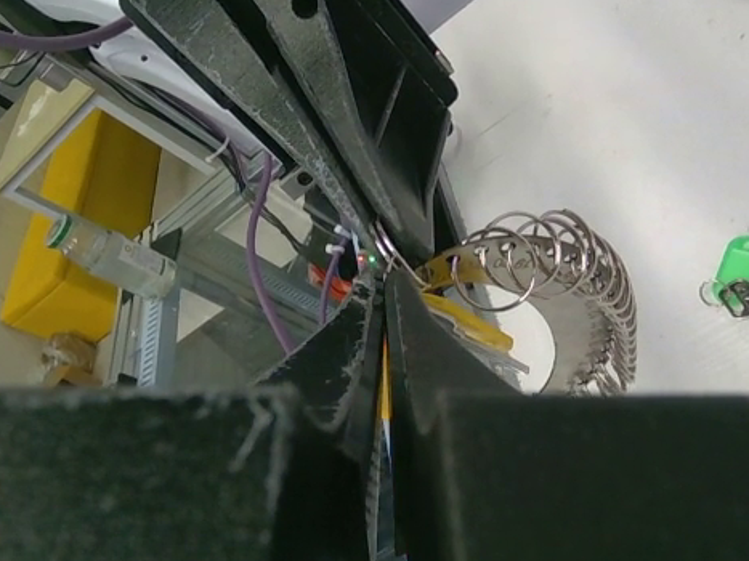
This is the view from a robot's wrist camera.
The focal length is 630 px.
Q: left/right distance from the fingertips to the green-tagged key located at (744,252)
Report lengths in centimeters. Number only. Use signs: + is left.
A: -22.9
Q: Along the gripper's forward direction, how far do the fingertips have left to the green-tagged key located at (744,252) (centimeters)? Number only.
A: 15.0
